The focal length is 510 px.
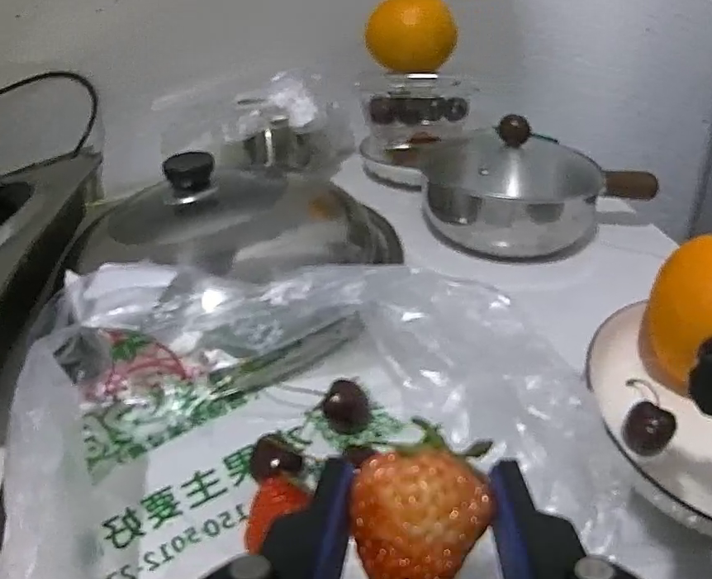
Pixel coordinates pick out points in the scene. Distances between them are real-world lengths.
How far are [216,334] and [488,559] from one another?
0.607ft

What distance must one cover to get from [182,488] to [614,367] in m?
0.256

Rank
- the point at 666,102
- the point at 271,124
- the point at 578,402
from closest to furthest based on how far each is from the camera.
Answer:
1. the point at 578,402
2. the point at 271,124
3. the point at 666,102

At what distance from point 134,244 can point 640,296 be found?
15.36 inches

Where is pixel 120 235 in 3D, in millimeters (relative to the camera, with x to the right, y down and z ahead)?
(-182, -45, 359)

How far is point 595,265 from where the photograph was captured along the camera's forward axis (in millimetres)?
396

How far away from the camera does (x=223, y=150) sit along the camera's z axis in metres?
0.555

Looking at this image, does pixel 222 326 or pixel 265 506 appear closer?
pixel 265 506

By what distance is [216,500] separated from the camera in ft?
0.770

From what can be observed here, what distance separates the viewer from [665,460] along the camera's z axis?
21.7 centimetres

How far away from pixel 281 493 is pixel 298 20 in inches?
22.00

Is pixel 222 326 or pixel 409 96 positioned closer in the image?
pixel 222 326

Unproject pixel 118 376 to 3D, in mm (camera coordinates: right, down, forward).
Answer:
(-139, 46, 267)

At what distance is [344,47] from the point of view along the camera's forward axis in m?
0.593

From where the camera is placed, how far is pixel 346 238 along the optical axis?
1.304 ft

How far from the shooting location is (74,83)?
1.792 feet

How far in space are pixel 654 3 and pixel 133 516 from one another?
870mm

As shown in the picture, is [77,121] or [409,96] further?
[77,121]

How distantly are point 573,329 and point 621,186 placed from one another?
17.8cm

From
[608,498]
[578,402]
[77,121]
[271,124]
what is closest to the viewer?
[608,498]

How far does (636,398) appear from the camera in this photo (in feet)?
0.839

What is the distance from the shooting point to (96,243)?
1.189 feet

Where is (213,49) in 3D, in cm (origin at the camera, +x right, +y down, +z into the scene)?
(-18.3, -30.1, 56.7)
